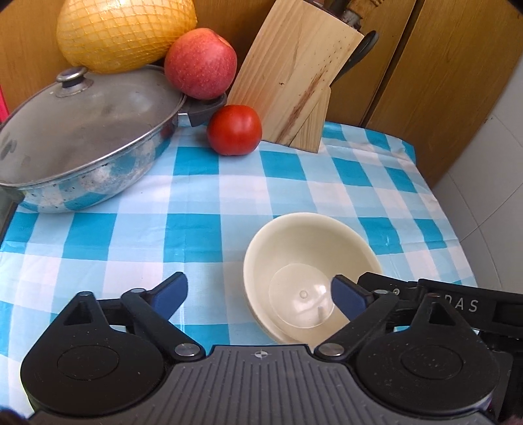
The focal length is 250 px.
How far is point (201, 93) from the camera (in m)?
0.225
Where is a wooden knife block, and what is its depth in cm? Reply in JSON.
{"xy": [294, 78], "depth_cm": 26.6}
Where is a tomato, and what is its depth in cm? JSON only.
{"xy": [234, 133], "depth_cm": 27.3}
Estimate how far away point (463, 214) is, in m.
0.519
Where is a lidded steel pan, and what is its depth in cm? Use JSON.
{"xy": [81, 137], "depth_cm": 25.6}
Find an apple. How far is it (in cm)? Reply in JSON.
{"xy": [201, 62], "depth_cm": 19.7}
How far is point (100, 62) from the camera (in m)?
0.175
